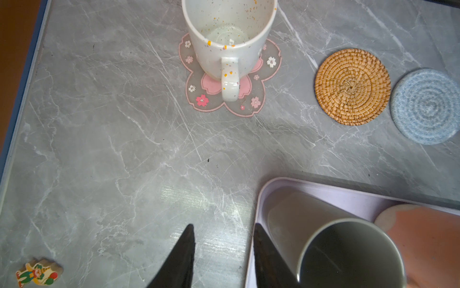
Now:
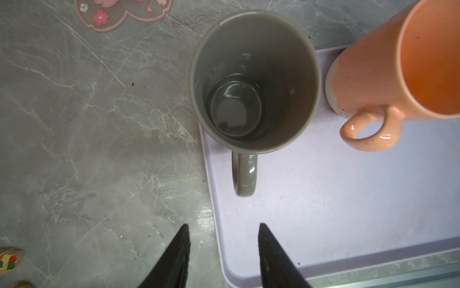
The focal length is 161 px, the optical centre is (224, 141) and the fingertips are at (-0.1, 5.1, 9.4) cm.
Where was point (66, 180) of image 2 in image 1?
[123, 220]
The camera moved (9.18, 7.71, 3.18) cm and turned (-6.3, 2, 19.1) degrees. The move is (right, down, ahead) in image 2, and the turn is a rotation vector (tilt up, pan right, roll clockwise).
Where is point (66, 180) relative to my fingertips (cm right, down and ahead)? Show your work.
Same point in image 1: (123, 220)
Lens distortion: small
With the camera's turn undone = (123, 220) rotated by (6.3, -2, -19.1) degrees = (149, 229)
Shift in x = 149 - 66 = 83 px
Pixels from centre = 149 - 224 = -75 px
Depth = (focal length · move right - pixels from centre · move ahead) / shift = (161 · 9.18 - (-75) · 3.18) / 83 = (1477.98 - (-238.5)) / 83 = 1716.48 / 83 = 20.7 cm
Right of the camera ≈ -20.2 cm
Down from the camera ≈ 4.7 cm
Offset = (right, down, depth) - fingertips = (-20.2, 4.7, 20.7) - (-0.1, 5.1, 9.4) = (-20.1, -0.4, 11.3) cm
Between the fingers? no
